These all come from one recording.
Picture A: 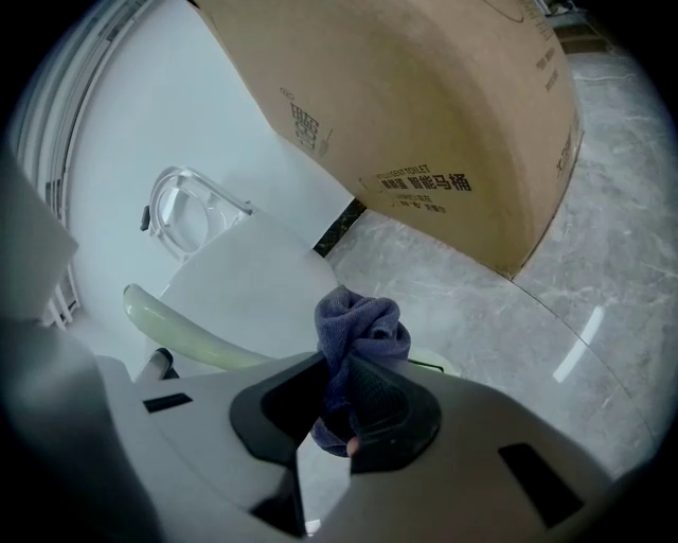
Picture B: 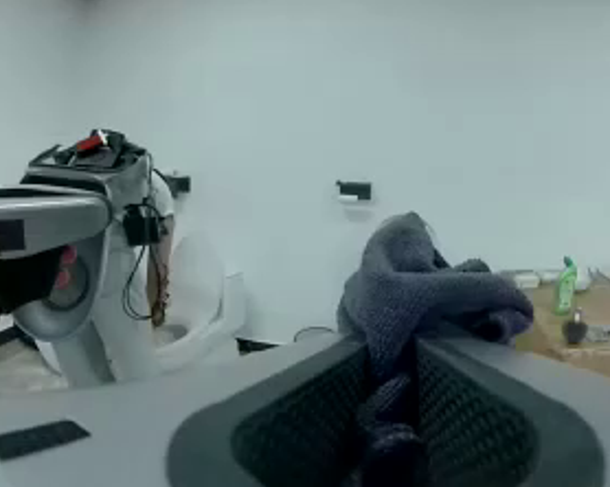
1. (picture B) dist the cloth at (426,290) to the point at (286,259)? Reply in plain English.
Straight line: 72.8 inches.
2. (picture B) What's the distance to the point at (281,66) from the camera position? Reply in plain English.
66.1 inches, roughly.
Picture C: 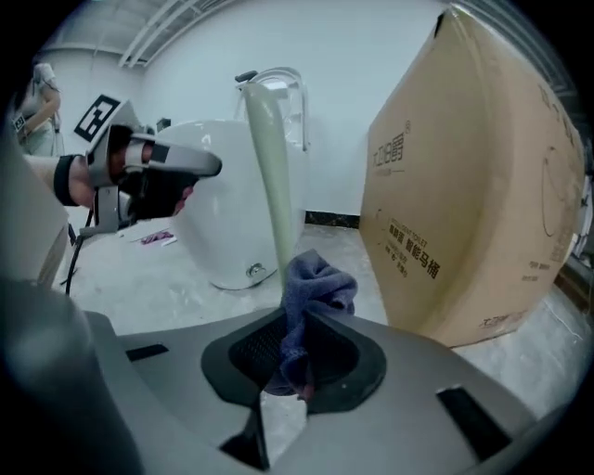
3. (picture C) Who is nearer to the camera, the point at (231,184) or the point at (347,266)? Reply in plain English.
The point at (231,184), by the look of it.
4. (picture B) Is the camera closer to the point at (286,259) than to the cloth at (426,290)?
nope
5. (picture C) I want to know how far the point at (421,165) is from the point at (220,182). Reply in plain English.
Looks like 15.7 inches.
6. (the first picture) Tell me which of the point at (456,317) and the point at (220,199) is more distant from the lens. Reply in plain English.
The more distant is the point at (220,199).
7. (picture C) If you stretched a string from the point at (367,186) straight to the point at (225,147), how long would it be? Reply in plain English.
It comes to 28.5 inches.
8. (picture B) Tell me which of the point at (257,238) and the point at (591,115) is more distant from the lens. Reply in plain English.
The point at (257,238), it's more distant.
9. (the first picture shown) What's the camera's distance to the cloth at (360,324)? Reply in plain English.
Estimated at 4.2 inches.
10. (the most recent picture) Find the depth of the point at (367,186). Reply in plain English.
About 27.8 inches from the camera.
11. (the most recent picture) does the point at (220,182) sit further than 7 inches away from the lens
yep
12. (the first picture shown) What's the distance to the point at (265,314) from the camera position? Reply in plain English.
Somewhere near 11.4 inches.
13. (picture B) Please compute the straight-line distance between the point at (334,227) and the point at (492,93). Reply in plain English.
Roughly 43.1 inches in a straight line.
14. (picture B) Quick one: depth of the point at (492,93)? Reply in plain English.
52.9 inches.
